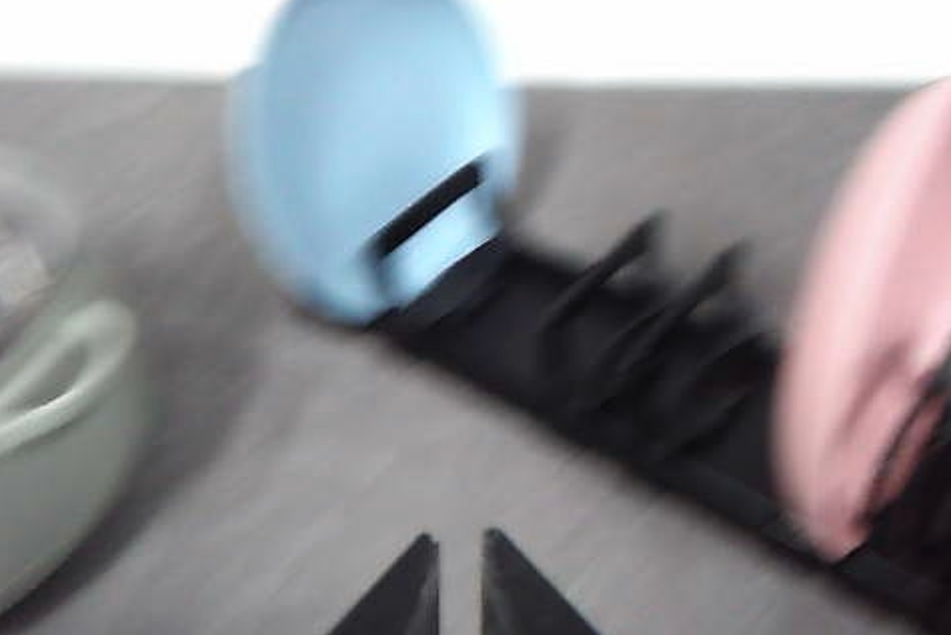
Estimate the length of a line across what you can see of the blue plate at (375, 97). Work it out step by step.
Real span ≈ 17.5 cm
Opposite edges: (277, 24), (463, 254)
Span in the image = √((463 - 277)² + (254 - 24)²) = 296 px
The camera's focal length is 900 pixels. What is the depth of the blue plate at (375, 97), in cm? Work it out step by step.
Distance from the camera = focal length · real span / span in the image = 900 · 17.5 / 296 = 53.2 cm
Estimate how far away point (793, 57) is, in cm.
71.7
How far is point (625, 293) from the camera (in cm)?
52.6
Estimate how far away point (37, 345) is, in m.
0.383
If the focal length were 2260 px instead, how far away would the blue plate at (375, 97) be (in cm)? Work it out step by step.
Distance from the camera = focal length · real span / span in the image = 2260 · 17.5 / 296 = 133.6 cm
